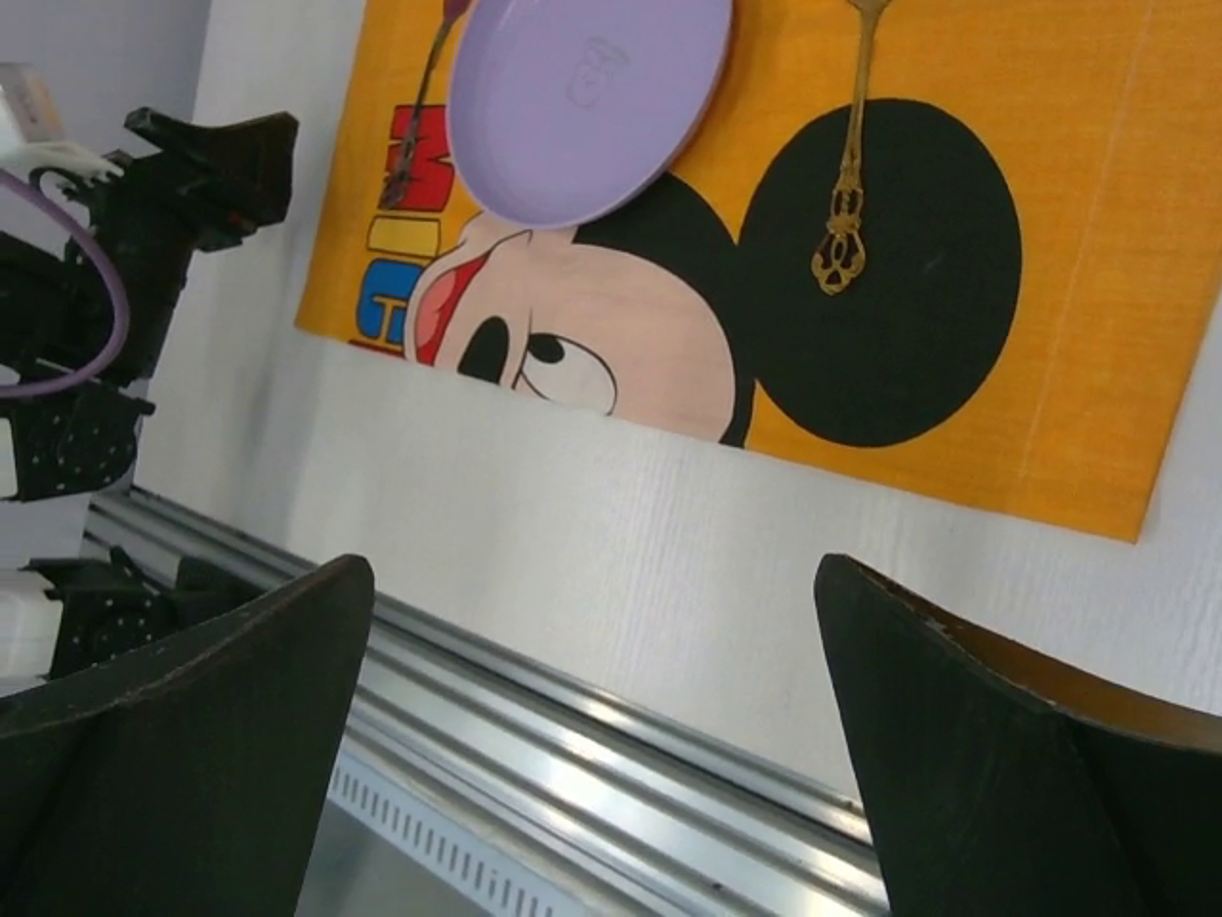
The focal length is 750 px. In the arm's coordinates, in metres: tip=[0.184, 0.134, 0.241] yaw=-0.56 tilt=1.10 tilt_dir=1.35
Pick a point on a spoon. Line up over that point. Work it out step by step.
Spoon: at (837, 262)
Where the gripper would land: (873, 564)
Gap right in the image ≈ -0.008 m
Gap up in the image ≈ 0.143 m
Image right, in the arm's axes = (cos(yaw), sin(yaw)) = (cos(-0.56), sin(-0.56)) = (0.847, -0.531)
Image up, in the arm's axes = (-sin(yaw), cos(yaw)) = (0.531, 0.847)
Move = gap right × image right + gap up × image up = -0.008 × (0.847, -0.531) + 0.143 × (0.531, 0.847) = (0.069, 0.125) m
Target = tip + move = (0.184, 0.134) + (0.069, 0.125) = (0.253, 0.259) m
Length of the move = √(0.069² + 0.125²) = 0.143 m
Lined up before moving (within 0.02 m)? 0.143 ≥ 0.02, so no
